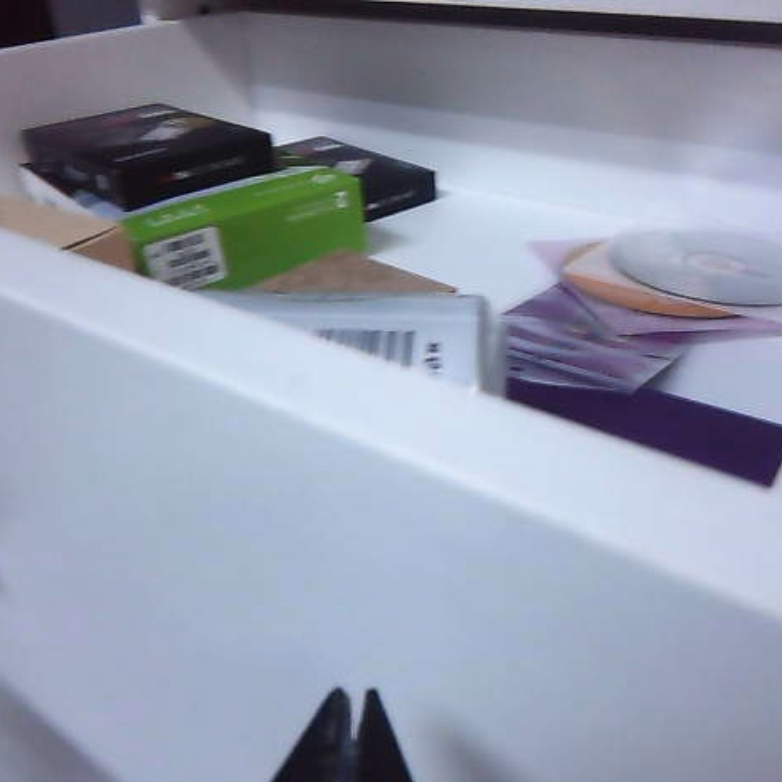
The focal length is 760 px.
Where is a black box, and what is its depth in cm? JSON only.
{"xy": [145, 152], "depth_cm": 43.3}
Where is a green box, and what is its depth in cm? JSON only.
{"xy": [248, 224], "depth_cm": 42.3}
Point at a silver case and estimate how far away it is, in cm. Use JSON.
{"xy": [387, 328], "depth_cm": 21.9}
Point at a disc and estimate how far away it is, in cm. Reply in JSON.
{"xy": [715, 268], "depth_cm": 43.8}
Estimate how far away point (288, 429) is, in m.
0.106
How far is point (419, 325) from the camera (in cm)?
21.8
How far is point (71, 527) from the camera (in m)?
0.168
